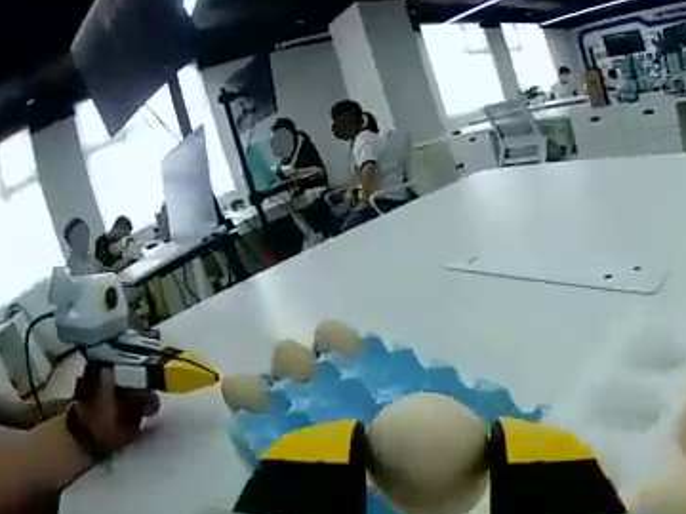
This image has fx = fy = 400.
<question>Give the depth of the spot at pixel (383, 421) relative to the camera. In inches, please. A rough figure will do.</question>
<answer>Approximately 4 in.</answer>
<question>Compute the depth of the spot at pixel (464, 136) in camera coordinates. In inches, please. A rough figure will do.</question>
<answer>Approximately 130 in.</answer>
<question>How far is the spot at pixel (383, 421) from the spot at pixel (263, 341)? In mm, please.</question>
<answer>Approximately 430 mm.</answer>
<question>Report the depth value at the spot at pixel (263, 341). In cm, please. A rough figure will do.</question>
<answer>Approximately 51 cm.</answer>
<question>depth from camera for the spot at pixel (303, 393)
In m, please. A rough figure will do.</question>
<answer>Approximately 0.30 m.</answer>
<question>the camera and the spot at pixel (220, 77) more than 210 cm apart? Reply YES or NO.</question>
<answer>YES.</answer>
